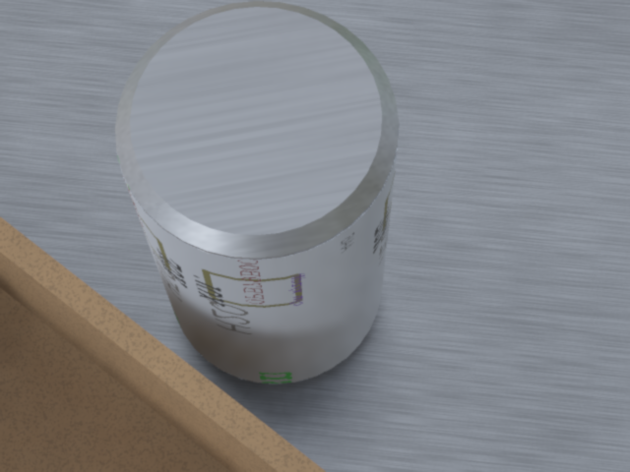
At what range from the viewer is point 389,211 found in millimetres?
340

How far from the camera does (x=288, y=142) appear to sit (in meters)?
0.304

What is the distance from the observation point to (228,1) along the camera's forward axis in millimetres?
457

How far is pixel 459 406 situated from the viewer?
406 mm

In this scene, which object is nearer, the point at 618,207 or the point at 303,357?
the point at 303,357

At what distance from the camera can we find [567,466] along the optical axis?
399mm

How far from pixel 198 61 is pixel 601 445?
17.8cm

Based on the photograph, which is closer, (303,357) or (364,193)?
(364,193)

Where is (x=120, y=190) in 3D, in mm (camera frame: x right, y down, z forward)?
(-63, -15, 432)

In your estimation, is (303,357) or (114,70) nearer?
(303,357)

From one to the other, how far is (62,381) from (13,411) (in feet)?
0.056

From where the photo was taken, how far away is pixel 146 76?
1.018 ft

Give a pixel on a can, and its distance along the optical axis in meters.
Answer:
[263,184], 0.300 meters

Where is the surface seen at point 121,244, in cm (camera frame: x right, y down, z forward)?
(-6.2, 0.3, 42.6)

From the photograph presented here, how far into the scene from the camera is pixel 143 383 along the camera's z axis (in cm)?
36.7

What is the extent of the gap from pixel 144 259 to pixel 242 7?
0.424 feet

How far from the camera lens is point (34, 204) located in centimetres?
43.1

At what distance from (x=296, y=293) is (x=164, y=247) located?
0.034 metres
